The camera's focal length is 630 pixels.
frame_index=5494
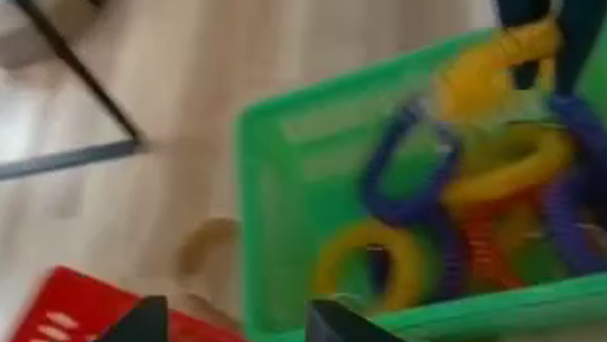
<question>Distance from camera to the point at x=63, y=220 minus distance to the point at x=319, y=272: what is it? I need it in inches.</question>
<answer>3.4</answer>
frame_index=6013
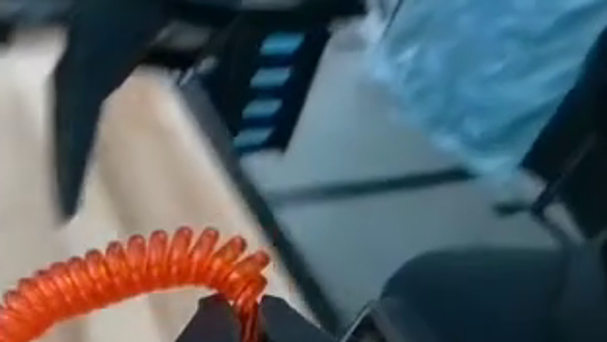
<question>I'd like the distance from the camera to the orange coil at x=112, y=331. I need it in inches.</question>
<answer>13.5</answer>
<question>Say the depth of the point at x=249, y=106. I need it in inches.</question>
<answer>29.8</answer>
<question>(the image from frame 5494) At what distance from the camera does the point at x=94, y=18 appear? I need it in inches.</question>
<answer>18.6</answer>
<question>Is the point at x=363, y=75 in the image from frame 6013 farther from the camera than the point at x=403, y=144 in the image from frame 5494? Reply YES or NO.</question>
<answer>YES</answer>
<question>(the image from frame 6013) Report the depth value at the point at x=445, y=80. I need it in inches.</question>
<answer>91.9</answer>
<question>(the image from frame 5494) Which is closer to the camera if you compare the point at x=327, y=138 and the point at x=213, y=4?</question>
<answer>point at x=327, y=138</answer>
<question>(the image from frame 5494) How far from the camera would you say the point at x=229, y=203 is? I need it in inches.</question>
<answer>13.0</answer>
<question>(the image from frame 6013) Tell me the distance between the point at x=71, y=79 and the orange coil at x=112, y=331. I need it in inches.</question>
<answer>7.2</answer>
